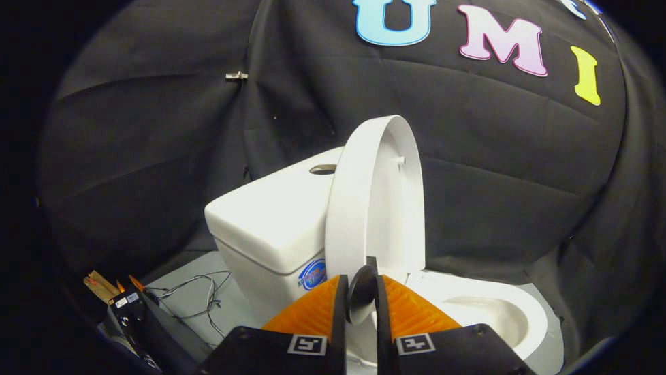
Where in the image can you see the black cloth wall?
[160,138]

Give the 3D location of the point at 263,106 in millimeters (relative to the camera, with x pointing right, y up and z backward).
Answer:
(-314, 398, -884)

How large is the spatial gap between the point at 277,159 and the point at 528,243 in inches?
46.28

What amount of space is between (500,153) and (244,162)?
1.067 metres

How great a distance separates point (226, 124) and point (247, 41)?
45.9 centimetres

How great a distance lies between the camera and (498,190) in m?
0.625

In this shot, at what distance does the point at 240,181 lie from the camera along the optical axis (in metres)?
1.022

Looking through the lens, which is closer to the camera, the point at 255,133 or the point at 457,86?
the point at 457,86

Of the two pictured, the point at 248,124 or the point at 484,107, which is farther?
the point at 248,124

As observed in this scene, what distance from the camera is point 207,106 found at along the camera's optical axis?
0.760 m

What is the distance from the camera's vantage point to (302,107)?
0.823 m

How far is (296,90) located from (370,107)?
0.317 meters

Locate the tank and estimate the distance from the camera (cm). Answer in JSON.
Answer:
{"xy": [269, 220], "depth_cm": 15.7}

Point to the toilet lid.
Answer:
(374, 200)

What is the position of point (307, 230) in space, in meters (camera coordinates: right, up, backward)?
(-0.018, -0.034, -0.151)

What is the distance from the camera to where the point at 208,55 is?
2.154 ft

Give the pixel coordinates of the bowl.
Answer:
(500,312)

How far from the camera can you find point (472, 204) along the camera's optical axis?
68.6 centimetres

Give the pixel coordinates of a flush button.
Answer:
(323,169)

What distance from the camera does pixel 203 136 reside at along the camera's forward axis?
80.2 cm

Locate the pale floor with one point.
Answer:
(186,299)

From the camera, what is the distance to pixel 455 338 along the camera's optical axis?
5.6cm

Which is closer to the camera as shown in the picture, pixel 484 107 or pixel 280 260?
pixel 280 260
